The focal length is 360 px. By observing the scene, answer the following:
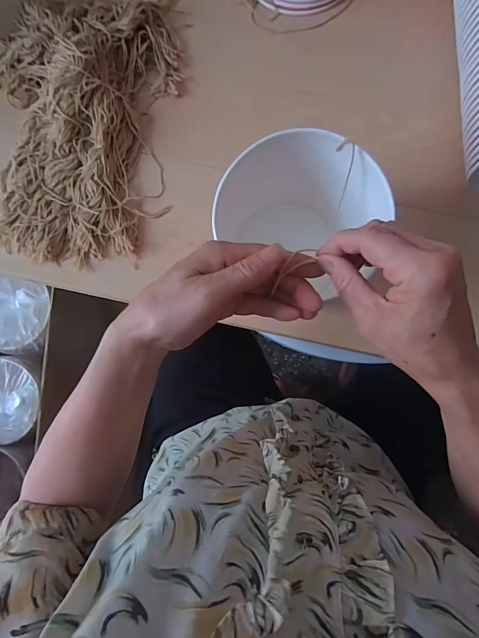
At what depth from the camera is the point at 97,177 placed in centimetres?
45.8

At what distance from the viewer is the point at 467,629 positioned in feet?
0.652

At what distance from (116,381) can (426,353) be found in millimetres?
230

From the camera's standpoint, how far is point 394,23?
1.579ft

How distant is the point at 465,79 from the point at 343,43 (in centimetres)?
16.3

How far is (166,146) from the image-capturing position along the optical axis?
0.486 meters

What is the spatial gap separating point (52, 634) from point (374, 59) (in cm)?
65.3

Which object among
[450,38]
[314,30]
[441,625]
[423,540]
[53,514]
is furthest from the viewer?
[314,30]

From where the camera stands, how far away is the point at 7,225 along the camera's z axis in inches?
18.25

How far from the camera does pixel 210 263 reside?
0.258 meters

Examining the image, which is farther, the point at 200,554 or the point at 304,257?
the point at 304,257

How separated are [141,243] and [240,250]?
24.5 centimetres

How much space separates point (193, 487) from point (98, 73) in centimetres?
50.0

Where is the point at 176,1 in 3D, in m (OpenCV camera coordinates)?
(-0.085, -0.422, 0.504)

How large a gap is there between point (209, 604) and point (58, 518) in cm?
16.2

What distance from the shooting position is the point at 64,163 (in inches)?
18.17

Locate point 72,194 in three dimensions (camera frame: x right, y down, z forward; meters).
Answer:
(-0.216, -0.159, 0.466)

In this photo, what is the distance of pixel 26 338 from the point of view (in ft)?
2.164

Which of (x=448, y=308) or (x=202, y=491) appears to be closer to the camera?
(x=448, y=308)

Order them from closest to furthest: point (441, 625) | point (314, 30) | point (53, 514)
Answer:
point (441, 625) < point (53, 514) < point (314, 30)

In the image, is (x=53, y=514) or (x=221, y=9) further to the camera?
(x=221, y=9)

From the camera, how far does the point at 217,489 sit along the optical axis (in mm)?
264

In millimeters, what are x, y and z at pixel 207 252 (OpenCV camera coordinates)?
(-24, -47, 261)
